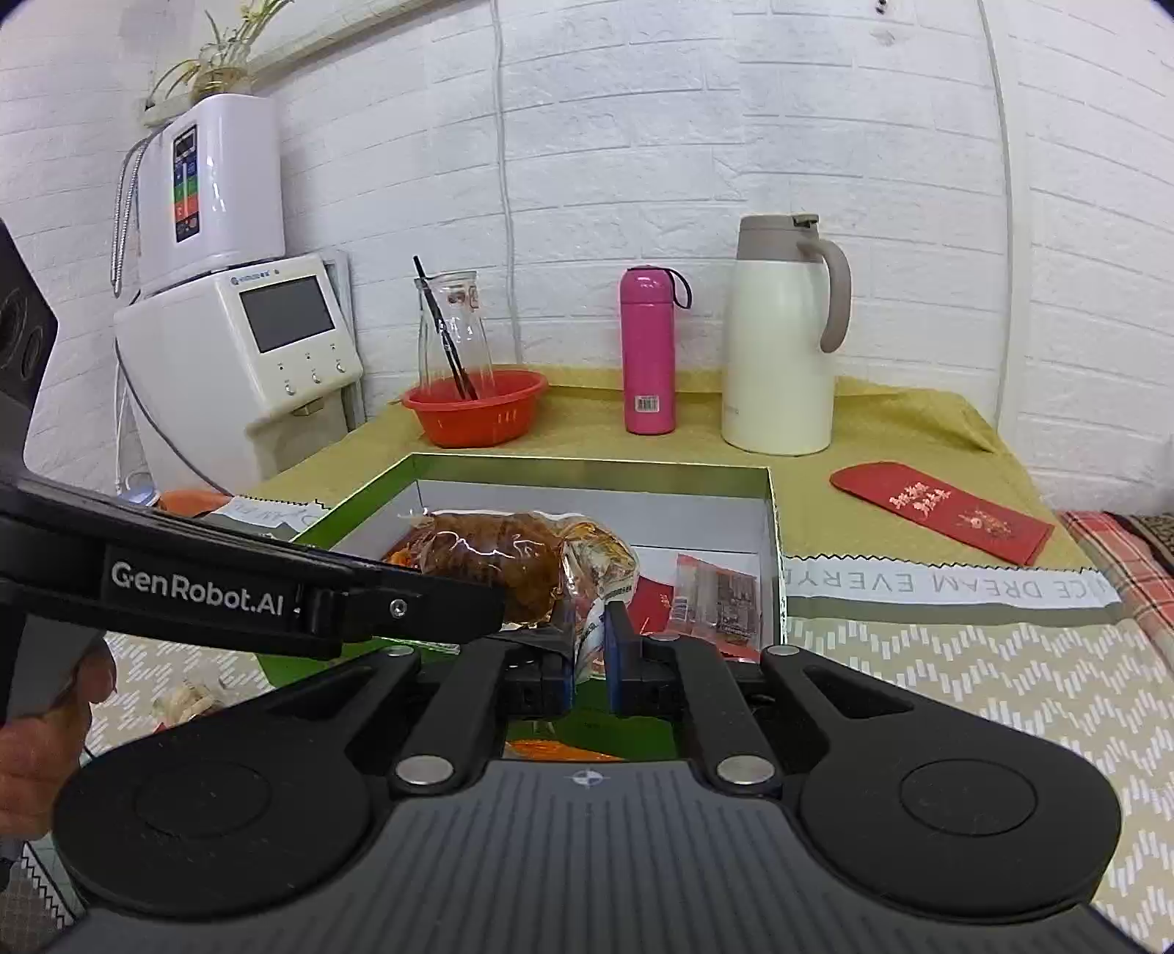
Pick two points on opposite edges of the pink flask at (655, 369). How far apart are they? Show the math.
Physical span: about 19.9 cm
Edge pixels: (655, 266), (655, 435)
Span in the image = 435 - 266 = 169 px
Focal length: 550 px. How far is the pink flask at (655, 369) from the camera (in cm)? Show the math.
Distance from the camera = focal length * physical span / span in the image = 550 * 19.9 / 169 = 64.8 cm
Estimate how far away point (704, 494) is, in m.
0.372
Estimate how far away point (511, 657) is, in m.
0.093
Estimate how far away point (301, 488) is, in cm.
56.0
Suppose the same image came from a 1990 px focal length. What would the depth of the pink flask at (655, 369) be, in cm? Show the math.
Distance from the camera = focal length * physical span / span in the image = 1990 * 19.9 / 169 = 234.3 cm
